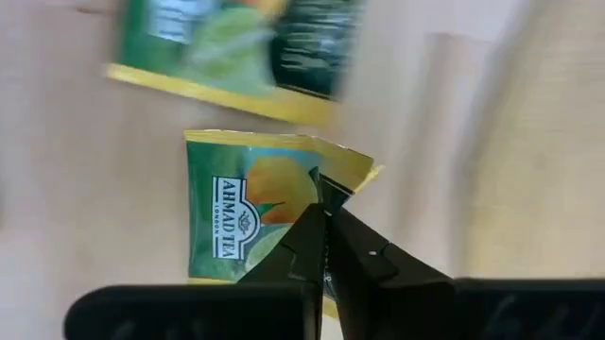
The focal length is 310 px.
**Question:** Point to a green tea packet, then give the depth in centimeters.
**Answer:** (248, 208), 11 centimeters

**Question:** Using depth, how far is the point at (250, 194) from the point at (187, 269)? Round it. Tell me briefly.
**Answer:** Straight line: 4 centimeters.

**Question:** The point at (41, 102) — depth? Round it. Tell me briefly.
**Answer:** 10 centimeters, roughly.

